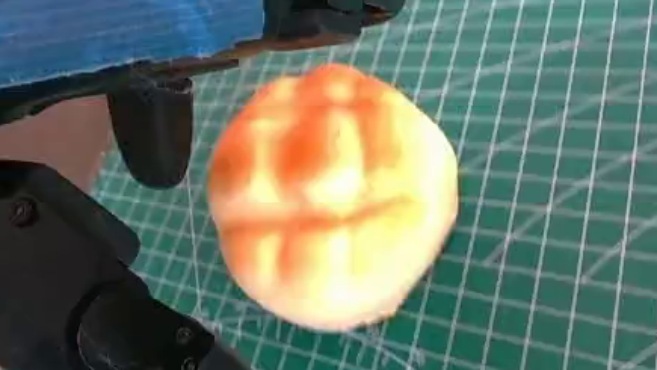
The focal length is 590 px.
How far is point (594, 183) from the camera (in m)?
0.168
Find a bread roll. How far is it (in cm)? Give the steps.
Location: (334, 194)
Edges: (251, 297), (406, 96)
Size in the image = sqrt((406 - 251)^2 + (297 - 96)^2) = 254 px
Actual size ≈ 7.2 cm
Depth = focal length * actual size / size in the image = 590 * 7.2 / 254 = 16.7 cm
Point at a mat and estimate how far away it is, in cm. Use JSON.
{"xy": [582, 92], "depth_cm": 18.2}
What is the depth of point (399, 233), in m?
0.154
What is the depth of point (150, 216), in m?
0.240
